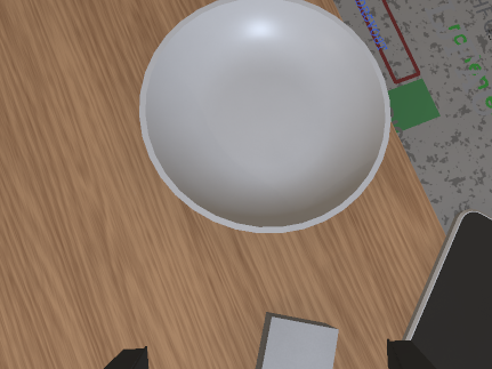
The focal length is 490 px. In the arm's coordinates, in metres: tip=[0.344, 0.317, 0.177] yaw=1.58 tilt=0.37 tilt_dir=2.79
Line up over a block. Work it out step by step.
Block: at (295, 353)
Spot straight below the gripper: (254, 331)
Error right in the image ≈ 0.016 m
Error up in the image ≈ -0.007 m
Image right, in the arm's axes = (cos(yaw), sin(yaw)) = (cos(1.58), sin(1.58)) = (-0.009, 1.000)
Image up, in the arm's axes = (-sin(yaw), cos(yaw)) = (-1.000, -0.009)
Move = error right × image right + error up × image up = 0.016 × (-0.009, 1.000) + (-0.007) × (-1.000, -0.009) = (0.007, 0.016) m
Target = tip + move = (0.344, 0.317) + (0.007, 0.016) = (0.351, 0.333) m
Length of the move = √(0.007² + 0.016²) = 0.017 m
Lined up to begin with (within 0.02 m)? 0.017 < 0.02, so yes
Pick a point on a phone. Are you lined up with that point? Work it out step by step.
Phone: at (488, 305)
Spot straight below the gripper: (254, 331)
Error right in the image ≈ 0.123 m
Error up in the image ≈ 0.008 m
Image right, in the arm's axes = (cos(yaw), sin(yaw)) = (cos(1.58), sin(1.58)) = (-0.009, 1.000)
Image up, in the arm's axes = (-sin(yaw), cos(yaw)) = (-1.000, -0.009)
Move = error right × image right + error up × image up = 0.123 × (-0.009, 1.000) + 0.008 × (-1.000, -0.009) = (-0.009, 0.123) m
Target = tip + move = (0.344, 0.317) + (-0.009, 0.123) = (0.335, 0.440) m
Length of the move = √((-0.009)² + 0.123²) = 0.123 m
Lined up (within 0.02 m)? 0.123 ≥ 0.02, so no
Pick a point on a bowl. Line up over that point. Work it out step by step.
Bowl: at (265, 113)
Spot straight below the gripper: (254, 331)
Error right in the image ≈ 0.008 m
Error up in the image ≈ 0.115 m
Image right, in the arm's axes = (cos(yaw), sin(yaw)) = (cos(1.58), sin(1.58)) = (-0.009, 1.000)
Image up, in the arm's axes = (-sin(yaw), cos(yaw)) = (-1.000, -0.009)
Move = error right × image right + error up × image up = 0.008 × (-0.009, 1.000) + 0.115 × (-1.000, -0.009) = (-0.115, 0.007) m
Target = tip + move = (0.344, 0.317) + (-0.115, 0.007) = (0.229, 0.324) m
Length of the move = √((-0.115)² + 0.007²) = 0.115 m
Lined up to begin with (within 0.02 m)? 0.115 ≥ 0.02, so no
